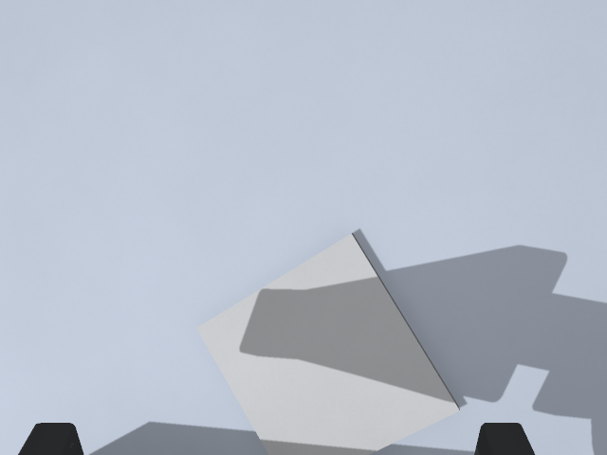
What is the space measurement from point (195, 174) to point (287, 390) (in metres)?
0.066

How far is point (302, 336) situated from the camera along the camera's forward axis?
5.44 inches

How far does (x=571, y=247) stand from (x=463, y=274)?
0.026m

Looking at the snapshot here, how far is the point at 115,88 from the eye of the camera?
0.150 metres

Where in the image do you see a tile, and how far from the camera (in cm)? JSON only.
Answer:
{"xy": [327, 360], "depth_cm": 13.7}

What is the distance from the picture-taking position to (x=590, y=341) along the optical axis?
12.3 centimetres

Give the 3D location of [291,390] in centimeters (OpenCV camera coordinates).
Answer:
(-0.3, 4.5, 14.0)

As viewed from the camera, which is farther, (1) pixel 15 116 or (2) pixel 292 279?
(1) pixel 15 116

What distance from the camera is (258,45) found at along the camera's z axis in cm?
13.9

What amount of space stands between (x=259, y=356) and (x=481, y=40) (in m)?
0.102

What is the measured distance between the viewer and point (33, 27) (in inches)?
6.15

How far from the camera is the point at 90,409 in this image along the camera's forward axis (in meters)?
0.159

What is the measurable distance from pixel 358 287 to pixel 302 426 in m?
0.042

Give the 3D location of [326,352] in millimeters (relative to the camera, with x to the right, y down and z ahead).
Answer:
(6, 34, 137)

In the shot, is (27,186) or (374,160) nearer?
(374,160)

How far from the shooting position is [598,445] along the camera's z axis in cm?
12.4

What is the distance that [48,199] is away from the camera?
0.159 metres
